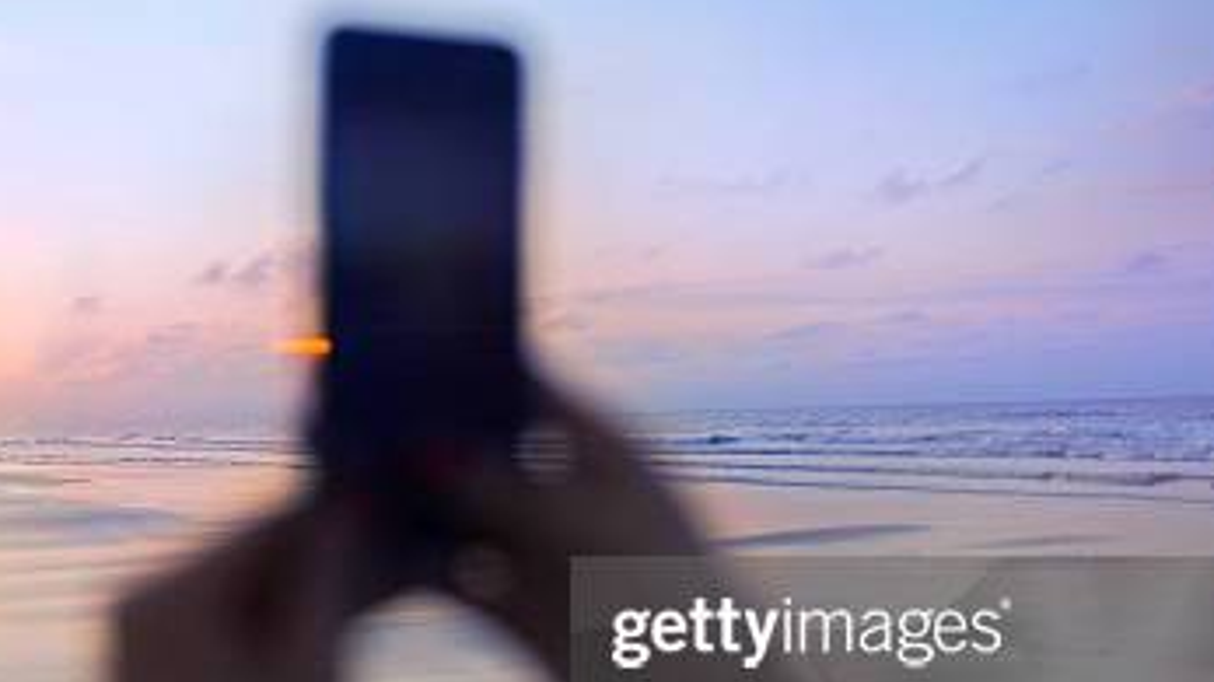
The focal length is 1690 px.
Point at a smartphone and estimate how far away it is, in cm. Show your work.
Location: (418, 250)
Opposite edges: (418, 466), (421, 36)
Size in the image = sqrt((421 - 418)^2 + (466 - 36)^2) = 430 px
Real size: about 14.0 cm
Distance from the camera = focal length * real size / size in the image = 1690 * 14.0 / 430 = 55.0 cm
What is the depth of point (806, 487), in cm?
77.9
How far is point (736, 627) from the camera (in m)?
0.638
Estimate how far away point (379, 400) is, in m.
0.543
